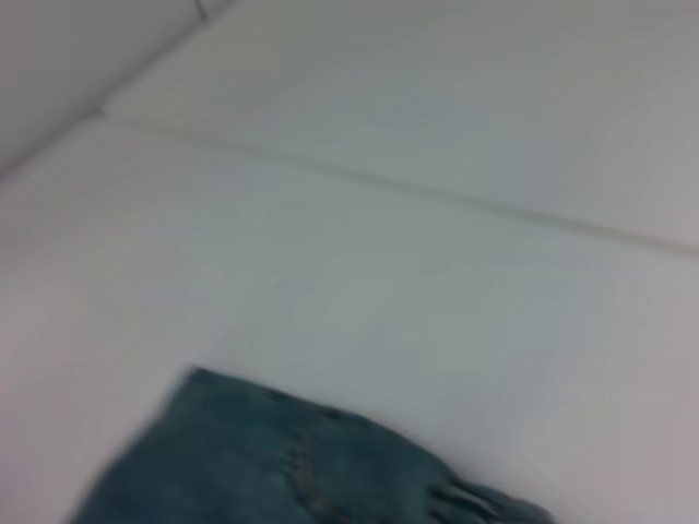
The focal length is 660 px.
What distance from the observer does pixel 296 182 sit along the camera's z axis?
549mm

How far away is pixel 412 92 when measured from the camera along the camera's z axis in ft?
1.921

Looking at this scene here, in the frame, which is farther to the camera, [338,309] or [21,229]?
[21,229]

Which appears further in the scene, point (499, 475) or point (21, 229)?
point (21, 229)

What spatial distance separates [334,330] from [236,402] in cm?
7.7

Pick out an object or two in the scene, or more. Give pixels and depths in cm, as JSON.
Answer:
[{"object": "shorts", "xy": [272, 457], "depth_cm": 31.8}]

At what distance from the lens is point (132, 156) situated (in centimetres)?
68.9

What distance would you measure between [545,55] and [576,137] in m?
0.119

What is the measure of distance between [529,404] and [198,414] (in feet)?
0.566

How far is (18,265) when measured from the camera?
0.601 meters

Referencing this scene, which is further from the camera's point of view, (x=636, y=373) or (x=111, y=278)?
(x=111, y=278)

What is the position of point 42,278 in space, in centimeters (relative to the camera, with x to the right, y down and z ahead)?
(-26.9, 1.3, 57.1)

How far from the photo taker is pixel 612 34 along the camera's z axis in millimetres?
531

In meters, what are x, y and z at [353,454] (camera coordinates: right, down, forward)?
(-0.002, 0.088, 0.306)

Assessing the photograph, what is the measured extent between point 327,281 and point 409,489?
0.188 metres

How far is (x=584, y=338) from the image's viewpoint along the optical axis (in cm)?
34.0

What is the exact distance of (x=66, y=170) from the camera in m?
0.717

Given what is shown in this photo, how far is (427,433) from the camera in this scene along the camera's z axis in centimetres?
32.8
